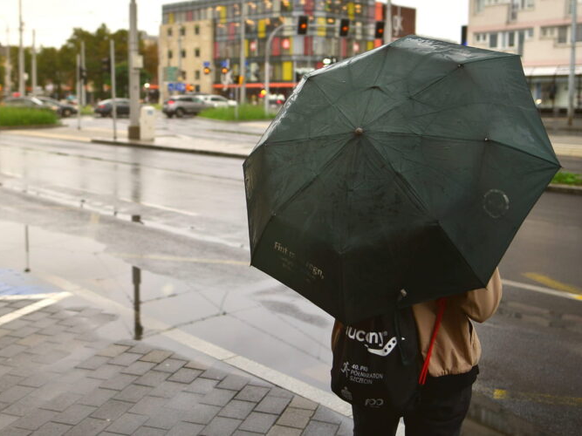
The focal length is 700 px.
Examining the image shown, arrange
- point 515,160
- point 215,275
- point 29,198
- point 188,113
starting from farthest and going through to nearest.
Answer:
point 188,113, point 29,198, point 215,275, point 515,160

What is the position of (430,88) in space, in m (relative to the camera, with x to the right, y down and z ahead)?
(0.46, -0.42, 2.31)

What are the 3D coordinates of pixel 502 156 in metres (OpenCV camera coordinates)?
(0.67, -0.20, 2.25)

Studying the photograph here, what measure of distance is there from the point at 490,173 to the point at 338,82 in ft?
2.03

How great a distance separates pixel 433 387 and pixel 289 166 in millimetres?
909

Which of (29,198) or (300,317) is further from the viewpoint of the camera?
(29,198)

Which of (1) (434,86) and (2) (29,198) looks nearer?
(1) (434,86)

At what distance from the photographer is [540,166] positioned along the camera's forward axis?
235 cm

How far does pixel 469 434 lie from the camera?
4.04 m

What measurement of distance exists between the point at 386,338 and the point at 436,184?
52 cm

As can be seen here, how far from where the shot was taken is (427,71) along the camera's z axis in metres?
2.35

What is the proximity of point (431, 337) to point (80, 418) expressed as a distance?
2.44 metres

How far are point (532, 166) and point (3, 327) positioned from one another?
458 cm

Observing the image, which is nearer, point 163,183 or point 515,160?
point 515,160

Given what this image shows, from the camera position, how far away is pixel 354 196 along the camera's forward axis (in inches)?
87.3

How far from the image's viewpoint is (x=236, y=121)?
149ft

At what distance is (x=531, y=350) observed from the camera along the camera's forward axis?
17.5 feet

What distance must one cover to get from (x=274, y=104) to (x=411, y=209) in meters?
69.1

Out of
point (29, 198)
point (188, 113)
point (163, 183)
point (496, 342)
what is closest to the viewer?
point (496, 342)

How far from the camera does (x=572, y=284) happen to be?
7217mm

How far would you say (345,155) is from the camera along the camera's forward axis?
7.32ft

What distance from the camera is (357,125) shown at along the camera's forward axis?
224cm

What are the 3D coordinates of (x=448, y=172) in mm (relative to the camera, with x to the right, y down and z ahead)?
(487, -142, 2196)
